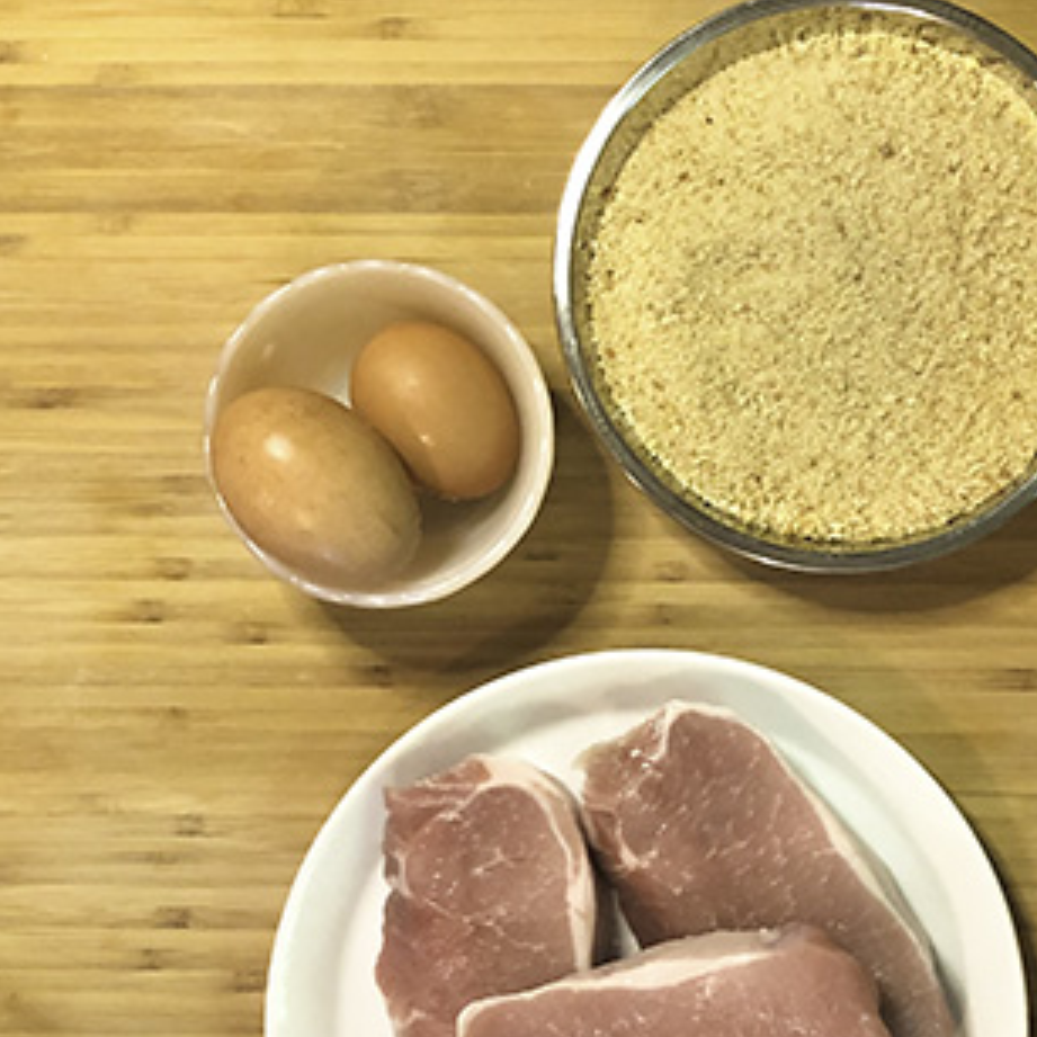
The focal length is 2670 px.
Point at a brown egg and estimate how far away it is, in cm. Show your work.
Location: (315, 488)
Edge pixels: (224, 407), (403, 565)
Apparent size = sqrt((403 - 224)**2 + (565 - 407)**2) = 239 px
Actual size ~ 6.1 cm
Distance = focal length * actual size / apparent size = 2670 * 6.1 / 239 = 68.1 cm
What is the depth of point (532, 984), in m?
0.717
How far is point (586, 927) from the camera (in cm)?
72.0
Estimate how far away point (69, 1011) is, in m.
0.745
